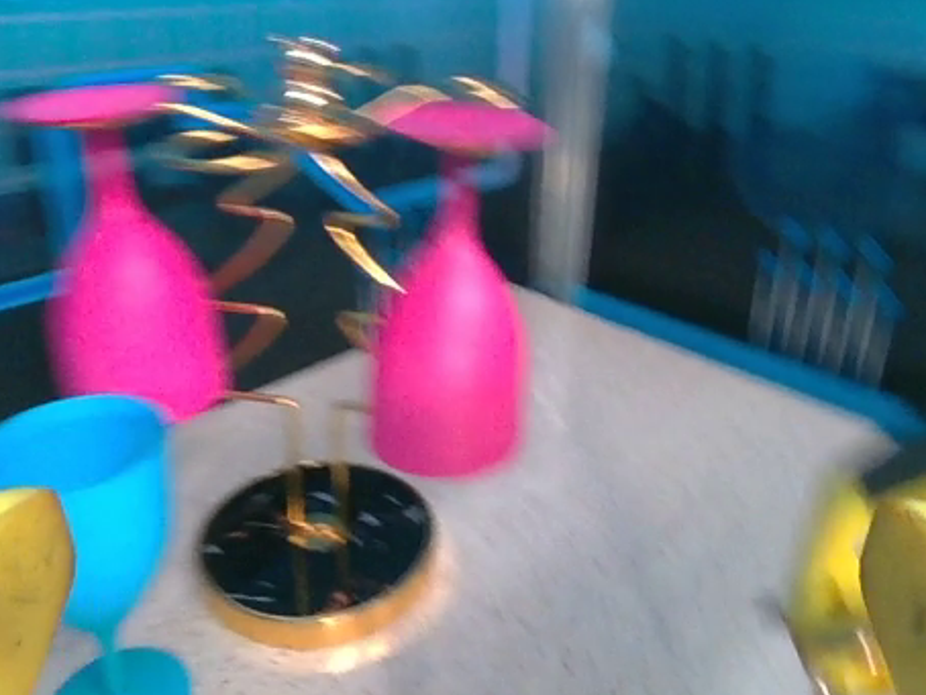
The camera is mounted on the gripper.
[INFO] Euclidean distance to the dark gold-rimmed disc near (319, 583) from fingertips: 16.8 inches
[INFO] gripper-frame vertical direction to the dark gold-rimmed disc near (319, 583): down
